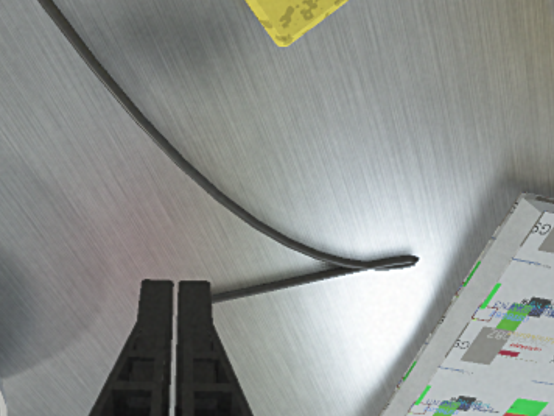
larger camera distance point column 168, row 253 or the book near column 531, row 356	book near column 531, row 356
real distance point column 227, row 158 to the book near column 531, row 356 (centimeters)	17
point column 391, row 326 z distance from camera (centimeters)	25
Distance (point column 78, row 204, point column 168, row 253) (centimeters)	4
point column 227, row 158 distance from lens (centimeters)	19
